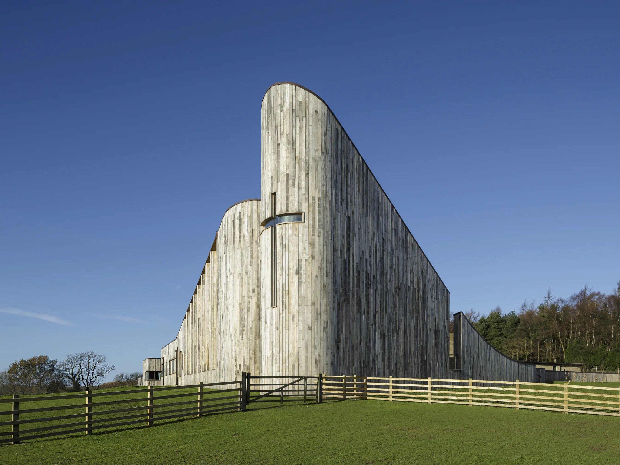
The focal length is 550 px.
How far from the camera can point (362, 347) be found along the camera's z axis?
2929 cm

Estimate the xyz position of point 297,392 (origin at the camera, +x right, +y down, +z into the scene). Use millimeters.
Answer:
(-590, 7387, 25600)

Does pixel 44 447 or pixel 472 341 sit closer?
pixel 44 447

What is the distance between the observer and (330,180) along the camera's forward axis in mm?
28773

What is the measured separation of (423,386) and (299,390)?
552 centimetres

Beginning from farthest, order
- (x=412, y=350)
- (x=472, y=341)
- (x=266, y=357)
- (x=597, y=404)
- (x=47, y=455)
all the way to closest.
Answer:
(x=472, y=341) → (x=412, y=350) → (x=266, y=357) → (x=597, y=404) → (x=47, y=455)

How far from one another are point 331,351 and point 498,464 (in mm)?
16641

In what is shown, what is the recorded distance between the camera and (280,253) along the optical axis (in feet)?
92.8

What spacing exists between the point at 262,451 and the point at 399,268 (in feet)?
75.9

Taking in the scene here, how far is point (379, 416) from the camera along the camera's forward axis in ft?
59.3

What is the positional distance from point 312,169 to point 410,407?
12.9 meters

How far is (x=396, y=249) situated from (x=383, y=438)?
21.1 metres

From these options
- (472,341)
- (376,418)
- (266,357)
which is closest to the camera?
(376,418)

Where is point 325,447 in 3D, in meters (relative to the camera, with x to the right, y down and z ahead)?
(0.36, 4.92, 12.68)

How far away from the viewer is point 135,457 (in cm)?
1159

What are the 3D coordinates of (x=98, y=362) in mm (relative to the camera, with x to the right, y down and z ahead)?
(-26678, 16353, 69973)

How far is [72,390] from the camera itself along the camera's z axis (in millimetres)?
61688

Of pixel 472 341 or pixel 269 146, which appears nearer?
pixel 269 146

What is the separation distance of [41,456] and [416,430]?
923 cm

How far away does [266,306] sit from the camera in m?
28.5

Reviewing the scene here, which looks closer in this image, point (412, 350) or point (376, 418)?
point (376, 418)

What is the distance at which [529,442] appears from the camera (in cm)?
1336

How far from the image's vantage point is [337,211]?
2883 centimetres
